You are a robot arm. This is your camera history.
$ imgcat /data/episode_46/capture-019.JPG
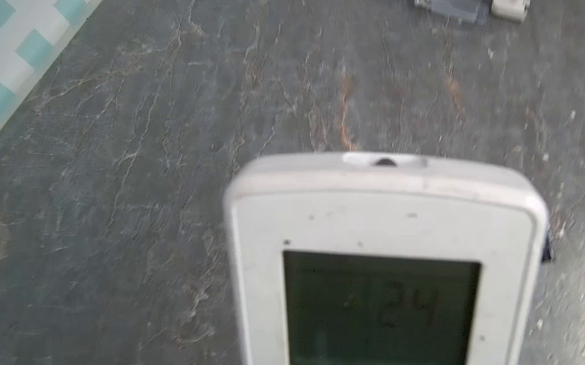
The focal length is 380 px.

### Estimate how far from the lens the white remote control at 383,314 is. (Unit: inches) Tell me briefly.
Approximately 2.5 in.

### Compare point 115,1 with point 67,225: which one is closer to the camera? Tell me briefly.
Point 67,225 sits closer.

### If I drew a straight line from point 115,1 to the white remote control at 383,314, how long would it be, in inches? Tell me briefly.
approx 18.4 in

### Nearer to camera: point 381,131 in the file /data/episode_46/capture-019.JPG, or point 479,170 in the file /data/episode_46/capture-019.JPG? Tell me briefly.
Point 479,170 in the file /data/episode_46/capture-019.JPG is closest.

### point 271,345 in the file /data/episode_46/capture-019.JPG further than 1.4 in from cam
Yes.

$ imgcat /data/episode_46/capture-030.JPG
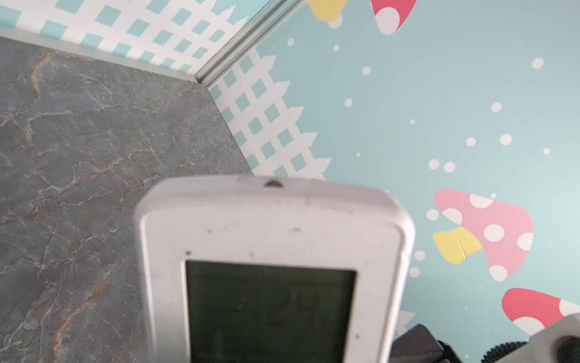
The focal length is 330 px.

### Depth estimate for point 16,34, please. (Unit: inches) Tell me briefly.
I'd say 14.8 in.

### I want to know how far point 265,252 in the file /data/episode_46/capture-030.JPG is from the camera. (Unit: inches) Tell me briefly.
It's 2.4 in away.

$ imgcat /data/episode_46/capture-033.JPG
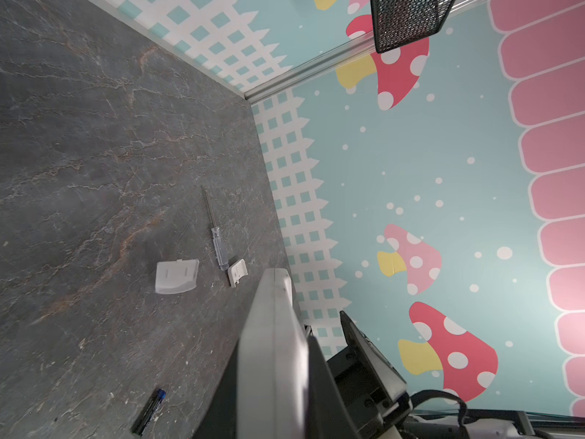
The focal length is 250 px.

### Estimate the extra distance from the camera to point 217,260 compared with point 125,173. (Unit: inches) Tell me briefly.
It's 5.7 in farther away.

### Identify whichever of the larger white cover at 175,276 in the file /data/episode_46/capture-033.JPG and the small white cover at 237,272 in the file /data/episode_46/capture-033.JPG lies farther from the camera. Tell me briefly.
The small white cover is farther.

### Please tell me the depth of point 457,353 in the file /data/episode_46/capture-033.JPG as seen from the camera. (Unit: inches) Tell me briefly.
Its depth is about 28.3 in.

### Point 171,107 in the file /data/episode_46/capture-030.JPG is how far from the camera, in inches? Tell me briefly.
Roughly 22.3 in.

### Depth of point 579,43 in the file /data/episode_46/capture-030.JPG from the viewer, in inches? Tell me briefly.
Somewhere near 23.0 in.

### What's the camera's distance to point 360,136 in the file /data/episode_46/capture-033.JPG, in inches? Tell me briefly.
Close to 28.0 in.

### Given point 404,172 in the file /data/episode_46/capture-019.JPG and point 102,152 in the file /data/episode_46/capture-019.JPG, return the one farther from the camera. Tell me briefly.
My answer is point 102,152 in the file /data/episode_46/capture-019.JPG.

